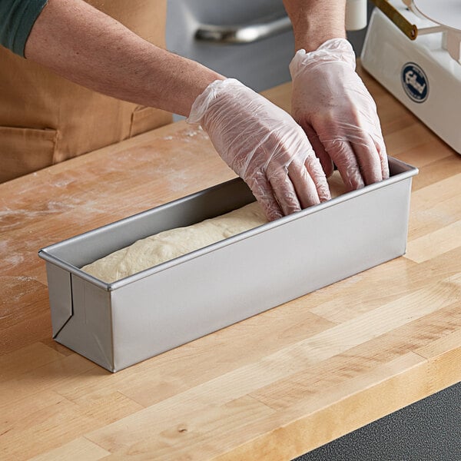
- Do you think the metal handle rod at pixel (243, 31) or the long rectangular bake pan at pixel (217, 269) is closer to the camera?
- the long rectangular bake pan
- Distance of the raw bread dough at pixel (183, 240) from the lens in m?
- around 1.29m
- How far does the spot at pixel (443, 109) lie from the point of view of this shot in m?
- around 1.60m
